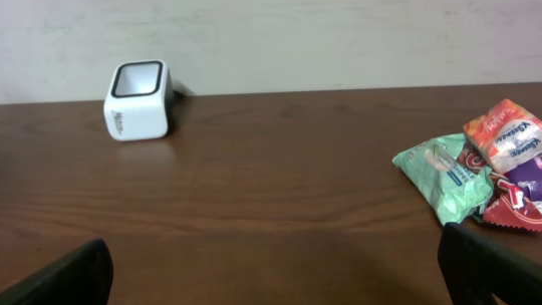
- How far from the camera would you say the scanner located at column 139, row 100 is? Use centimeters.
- The camera is 46.2 centimeters from the scanner located at column 139, row 100.
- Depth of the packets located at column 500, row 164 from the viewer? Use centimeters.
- Depth: 30.3 centimeters.
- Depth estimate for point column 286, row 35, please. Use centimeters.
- About 55.7 centimeters from the camera.
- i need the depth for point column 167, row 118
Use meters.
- Somewhere near 0.487 meters.
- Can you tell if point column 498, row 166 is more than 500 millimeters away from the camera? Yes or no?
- no
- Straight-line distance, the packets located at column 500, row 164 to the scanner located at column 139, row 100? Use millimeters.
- I'd say 441 millimeters.
